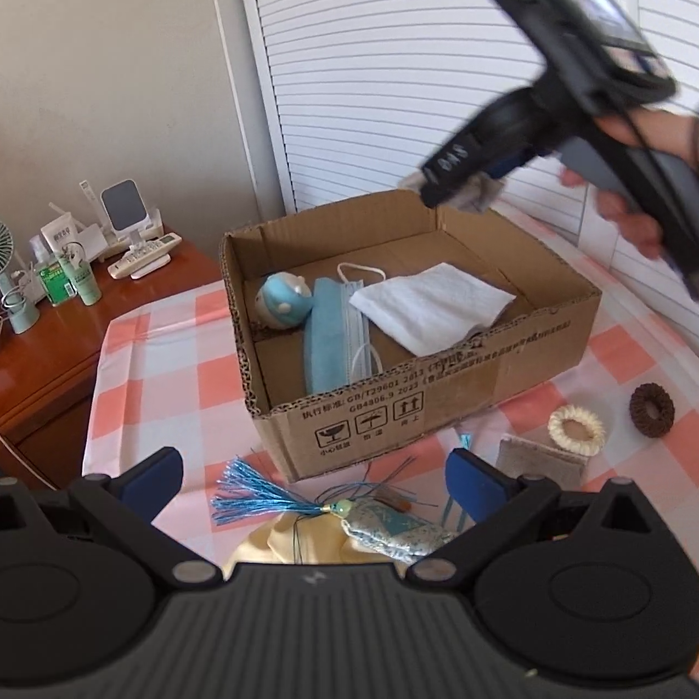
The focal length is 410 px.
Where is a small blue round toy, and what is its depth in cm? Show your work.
Position in the image: (283, 304)
Edge pixels: (255, 300), (312, 300)
Span in pixels = 312 − 255 = 57 px
Actual span ≈ 4.7 cm
Distance = focal length × actual span / span in pixels = 410 × 4.7 / 57 = 33.8 cm
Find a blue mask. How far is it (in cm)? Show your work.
Position in the image: (335, 331)
Edge pixels: (304, 336), (368, 333)
Span in pixels = √((368 − 304)² + (336 − 333)²) = 64 px
Actual span ≈ 5.0 cm
Distance = focal length × actual span / span in pixels = 410 × 5.0 / 64 = 32.0 cm
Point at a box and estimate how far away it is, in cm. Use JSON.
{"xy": [314, 435], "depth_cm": 23.3}
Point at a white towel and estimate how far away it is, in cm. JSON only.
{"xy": [429, 311], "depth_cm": 32.4}
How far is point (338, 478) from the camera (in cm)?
26.6
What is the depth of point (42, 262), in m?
0.566
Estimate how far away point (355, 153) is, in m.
0.729
